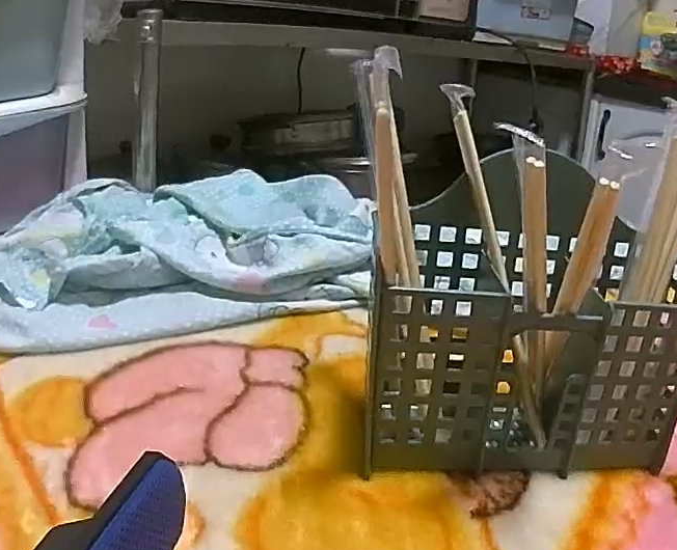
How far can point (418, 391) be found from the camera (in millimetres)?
306

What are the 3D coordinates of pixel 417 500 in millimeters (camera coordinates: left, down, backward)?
(-38, 113, -304)

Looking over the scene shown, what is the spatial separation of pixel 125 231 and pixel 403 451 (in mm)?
305

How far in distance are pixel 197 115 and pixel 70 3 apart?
0.51 meters

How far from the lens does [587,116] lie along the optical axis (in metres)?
1.49

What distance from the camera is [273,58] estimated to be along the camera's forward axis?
127.5 centimetres

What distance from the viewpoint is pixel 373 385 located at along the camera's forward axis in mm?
305

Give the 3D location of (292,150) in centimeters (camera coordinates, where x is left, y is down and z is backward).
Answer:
(8.1, -21.0, -107.9)

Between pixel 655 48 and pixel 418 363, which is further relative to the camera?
pixel 655 48

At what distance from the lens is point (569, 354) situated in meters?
0.30

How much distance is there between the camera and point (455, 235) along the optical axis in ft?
1.15

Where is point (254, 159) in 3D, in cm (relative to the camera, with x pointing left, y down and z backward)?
(14.9, -20.2, -111.0)

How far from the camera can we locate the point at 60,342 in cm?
41.3

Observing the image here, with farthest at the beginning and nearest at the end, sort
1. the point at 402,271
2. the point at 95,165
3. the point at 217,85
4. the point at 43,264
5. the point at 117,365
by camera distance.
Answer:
the point at 217,85 > the point at 95,165 > the point at 43,264 > the point at 117,365 > the point at 402,271

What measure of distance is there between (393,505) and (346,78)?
1.27 metres

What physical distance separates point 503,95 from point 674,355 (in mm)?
1507

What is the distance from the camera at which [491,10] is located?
48.27 inches

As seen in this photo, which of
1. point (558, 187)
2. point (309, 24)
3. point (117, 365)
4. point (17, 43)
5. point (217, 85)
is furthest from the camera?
point (217, 85)

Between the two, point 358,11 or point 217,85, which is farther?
point 217,85

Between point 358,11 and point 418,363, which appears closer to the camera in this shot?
point 418,363

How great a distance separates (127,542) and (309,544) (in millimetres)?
196

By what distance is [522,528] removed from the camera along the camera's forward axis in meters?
0.28

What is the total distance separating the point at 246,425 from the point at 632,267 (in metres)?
0.24
